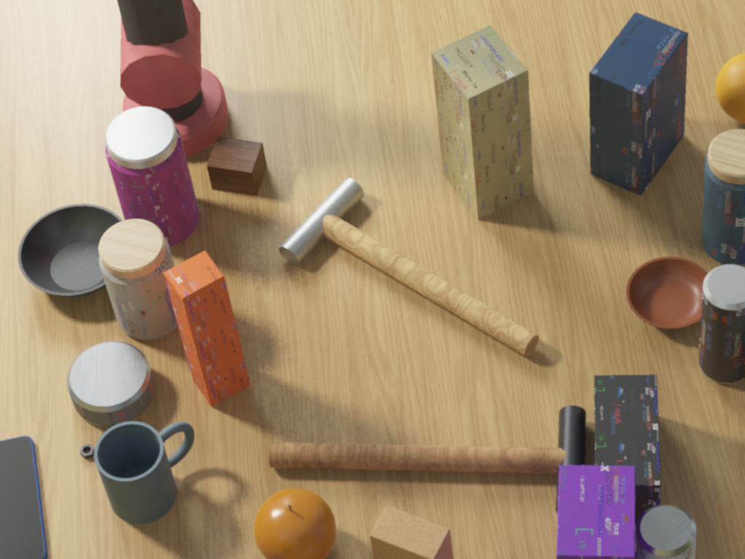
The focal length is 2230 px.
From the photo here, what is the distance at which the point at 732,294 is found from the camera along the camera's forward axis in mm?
2103

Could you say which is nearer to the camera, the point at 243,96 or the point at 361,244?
the point at 361,244

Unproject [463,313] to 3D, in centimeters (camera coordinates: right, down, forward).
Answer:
(9.2, 3.4, 225.8)

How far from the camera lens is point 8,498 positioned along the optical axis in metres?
2.189

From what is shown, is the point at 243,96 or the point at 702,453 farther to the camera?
the point at 243,96

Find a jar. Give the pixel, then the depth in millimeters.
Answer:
[138,278], 2211 millimeters

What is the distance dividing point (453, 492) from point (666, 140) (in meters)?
0.459

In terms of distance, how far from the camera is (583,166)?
238.0 cm

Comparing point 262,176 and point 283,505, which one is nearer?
point 283,505

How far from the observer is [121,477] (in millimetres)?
2197

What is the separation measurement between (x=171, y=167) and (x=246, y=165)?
122 millimetres

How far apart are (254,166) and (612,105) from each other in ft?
1.272

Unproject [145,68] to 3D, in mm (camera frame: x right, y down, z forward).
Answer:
(-237, -219, 2328)

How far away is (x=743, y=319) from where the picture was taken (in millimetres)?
2114

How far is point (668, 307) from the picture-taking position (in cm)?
225.9

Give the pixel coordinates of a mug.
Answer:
[140, 469]

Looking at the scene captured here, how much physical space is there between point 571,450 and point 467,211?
331 mm

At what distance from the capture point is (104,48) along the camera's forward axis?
2541 millimetres

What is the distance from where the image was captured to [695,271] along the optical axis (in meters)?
2.266
